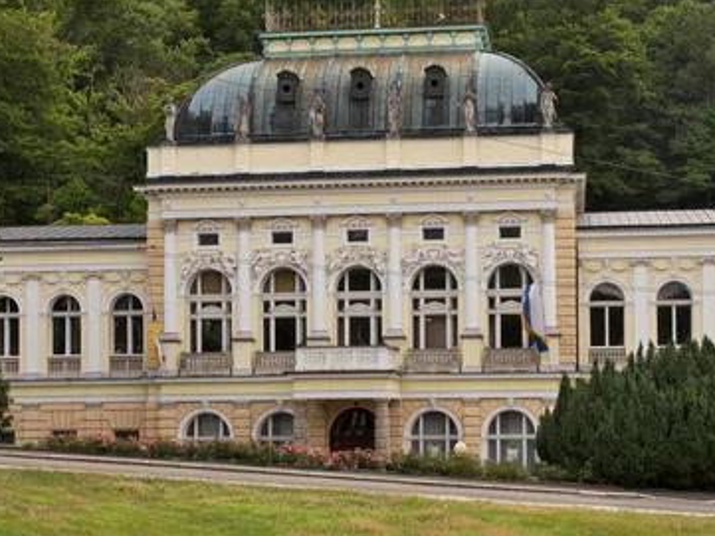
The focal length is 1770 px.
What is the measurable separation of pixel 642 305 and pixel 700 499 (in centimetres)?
2398

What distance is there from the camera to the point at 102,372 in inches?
2607

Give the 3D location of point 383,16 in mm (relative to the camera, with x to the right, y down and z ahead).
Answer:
(1019, -9974, 69822)

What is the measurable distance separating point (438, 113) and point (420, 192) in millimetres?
3224

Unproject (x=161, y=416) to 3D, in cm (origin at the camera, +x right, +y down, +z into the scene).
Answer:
(-705, 534, 6385)

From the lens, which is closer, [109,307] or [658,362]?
[658,362]

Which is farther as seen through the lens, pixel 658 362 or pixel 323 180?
pixel 323 180

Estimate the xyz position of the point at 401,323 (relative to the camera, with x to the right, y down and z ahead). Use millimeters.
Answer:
(1563, 1988, 63397)

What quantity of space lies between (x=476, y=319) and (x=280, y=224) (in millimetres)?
7993

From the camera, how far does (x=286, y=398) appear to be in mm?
62894

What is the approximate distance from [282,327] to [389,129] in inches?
324

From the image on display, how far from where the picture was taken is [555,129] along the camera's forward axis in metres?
63.0

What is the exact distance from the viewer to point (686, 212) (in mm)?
66662

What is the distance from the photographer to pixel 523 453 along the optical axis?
61.8m

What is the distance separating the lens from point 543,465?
147 feet

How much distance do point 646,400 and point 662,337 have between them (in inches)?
784

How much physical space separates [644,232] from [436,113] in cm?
873

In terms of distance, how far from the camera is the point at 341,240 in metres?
64.0

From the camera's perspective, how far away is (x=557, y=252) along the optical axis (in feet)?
206

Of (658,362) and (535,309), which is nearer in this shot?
(658,362)

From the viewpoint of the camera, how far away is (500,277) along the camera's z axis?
63.4m
